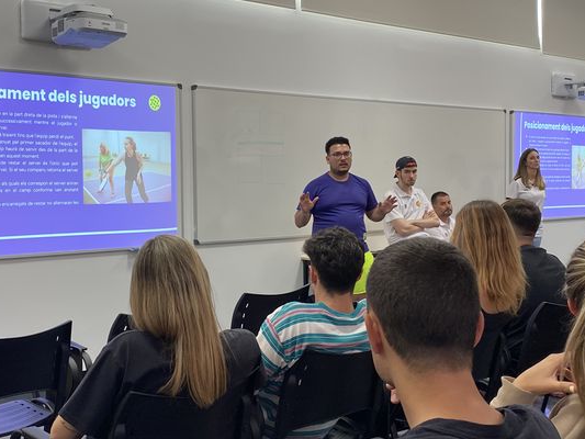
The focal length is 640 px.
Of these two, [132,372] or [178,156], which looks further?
[178,156]

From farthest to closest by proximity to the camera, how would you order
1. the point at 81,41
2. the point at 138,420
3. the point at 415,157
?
1. the point at 415,157
2. the point at 81,41
3. the point at 138,420

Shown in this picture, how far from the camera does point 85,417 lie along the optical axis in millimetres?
1651

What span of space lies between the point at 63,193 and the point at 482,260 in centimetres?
274

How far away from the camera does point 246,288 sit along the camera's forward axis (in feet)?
16.5

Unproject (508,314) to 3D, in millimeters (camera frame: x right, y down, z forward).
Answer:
(860, 378, 2553)

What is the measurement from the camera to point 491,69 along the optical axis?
262 inches

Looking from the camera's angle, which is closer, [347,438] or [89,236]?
[347,438]

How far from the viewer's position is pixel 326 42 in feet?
17.7

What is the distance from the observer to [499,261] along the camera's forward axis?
2643 mm

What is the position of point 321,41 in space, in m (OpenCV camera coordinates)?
(0.24, -1.50, 5.36)

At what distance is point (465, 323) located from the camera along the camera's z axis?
0.98 m

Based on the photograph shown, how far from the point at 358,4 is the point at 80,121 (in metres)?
2.69

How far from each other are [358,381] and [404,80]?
14.1 ft

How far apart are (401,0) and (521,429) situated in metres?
5.51

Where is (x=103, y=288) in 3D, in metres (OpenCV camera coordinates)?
(-1.30, 0.47, 4.36)

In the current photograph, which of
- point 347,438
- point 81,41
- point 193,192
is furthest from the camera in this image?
point 193,192

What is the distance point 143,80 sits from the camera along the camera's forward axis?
447 centimetres

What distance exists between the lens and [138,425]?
65.6 inches

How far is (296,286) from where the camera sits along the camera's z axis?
5345 millimetres

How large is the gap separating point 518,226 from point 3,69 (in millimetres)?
3121

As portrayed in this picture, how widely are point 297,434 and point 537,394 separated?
0.86 meters

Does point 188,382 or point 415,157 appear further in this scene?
point 415,157
